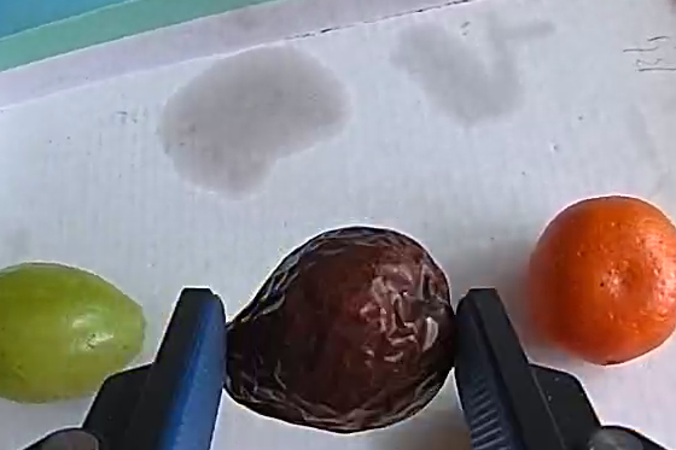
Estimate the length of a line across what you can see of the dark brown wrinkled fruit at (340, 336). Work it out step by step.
Actual size ~ 3.2 cm
Endpoints: (340, 228), (340, 433)
Apparent size = 433 - 228 = 205 px
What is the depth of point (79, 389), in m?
0.178
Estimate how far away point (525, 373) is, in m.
0.089
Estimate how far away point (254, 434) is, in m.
0.180
